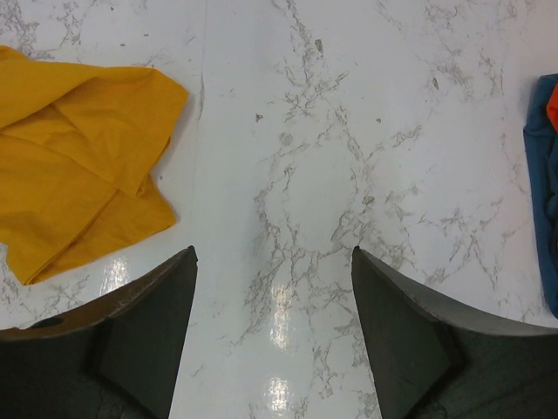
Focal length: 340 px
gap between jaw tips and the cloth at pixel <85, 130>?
21.0 centimetres.
